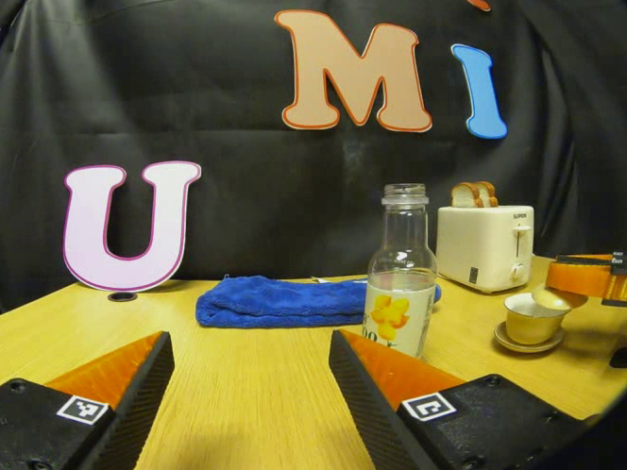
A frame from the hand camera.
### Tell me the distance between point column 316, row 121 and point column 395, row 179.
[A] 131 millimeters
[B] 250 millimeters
B

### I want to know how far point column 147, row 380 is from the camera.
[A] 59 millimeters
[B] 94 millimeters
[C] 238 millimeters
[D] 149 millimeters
B

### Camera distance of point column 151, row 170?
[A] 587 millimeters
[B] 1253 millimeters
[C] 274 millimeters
A

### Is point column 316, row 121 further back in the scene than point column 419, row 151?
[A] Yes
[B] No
B

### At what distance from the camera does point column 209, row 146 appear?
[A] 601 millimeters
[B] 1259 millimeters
A

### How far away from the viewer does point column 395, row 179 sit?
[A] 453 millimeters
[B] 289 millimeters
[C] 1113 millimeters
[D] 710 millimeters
D

